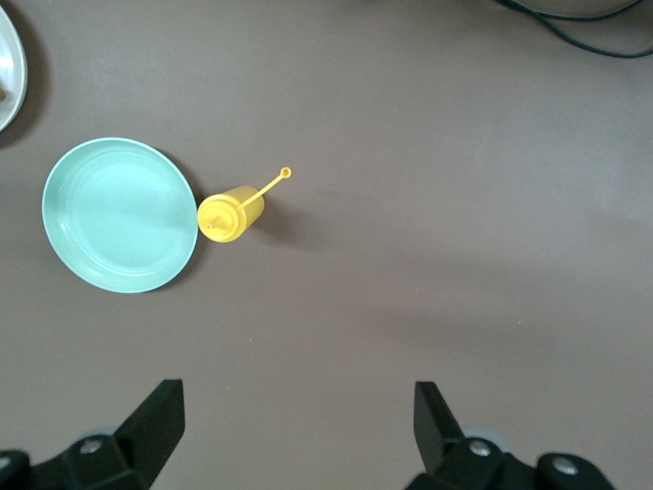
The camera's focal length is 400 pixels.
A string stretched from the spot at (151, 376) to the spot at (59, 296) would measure 169 mm.
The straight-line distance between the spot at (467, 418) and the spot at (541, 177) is 361 mm.
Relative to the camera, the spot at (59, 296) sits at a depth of 547 mm.
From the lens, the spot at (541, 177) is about 512 mm away.
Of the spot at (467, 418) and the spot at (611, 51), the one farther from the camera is the spot at (467, 418).
